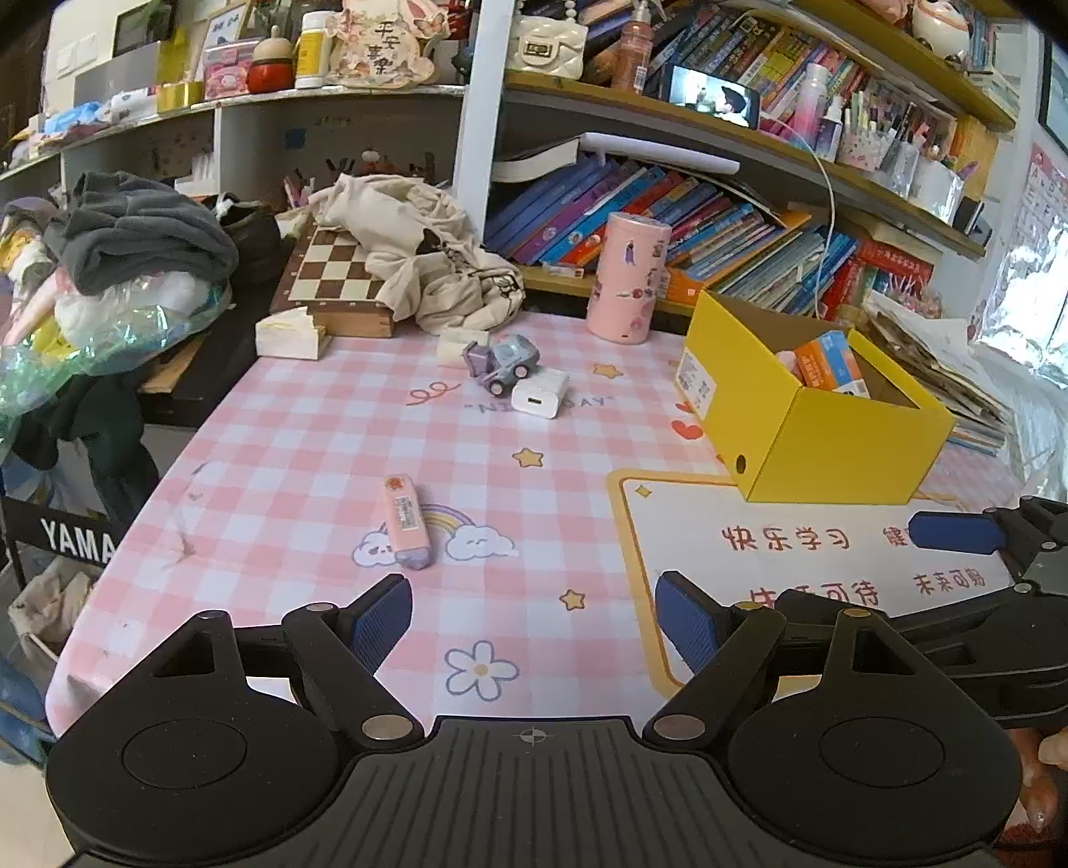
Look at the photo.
**Question:** Of the pink checked tablecloth at pixel column 301, row 455 and the white charger block at pixel column 541, row 394, which lies nearer to the camera?
A: the white charger block
B: the pink checked tablecloth
**Answer:** B: the pink checked tablecloth

**Question:** Of the grey-purple toy car at pixel column 508, row 358 and the yellow cardboard box at pixel column 835, row 441, which lies nearer to the camera?
A: the grey-purple toy car
B: the yellow cardboard box
**Answer:** B: the yellow cardboard box

**Question:** What is the distance between the camera and the printed sleeve at pixel column 408, row 521?
A: 17 cm
B: 32 cm
**Answer:** B: 32 cm

**Question:** Between the white charger block at pixel column 541, row 394 and the pink checked tablecloth at pixel column 301, row 455, what's the distance?
A: 14 cm
B: 36 cm
C: 22 cm
**Answer:** C: 22 cm

**Question:** Between the grey-purple toy car at pixel column 508, row 358 and the yellow cardboard box at pixel column 835, row 441, how far is it?
A: 14 cm
B: 67 cm
C: 31 cm
**Answer:** C: 31 cm

**Question:** How wide does the white charger block at pixel column 541, row 394 measure?
A: 1 cm
B: 3 cm
C: 8 cm
D: 5 cm
**Answer:** D: 5 cm

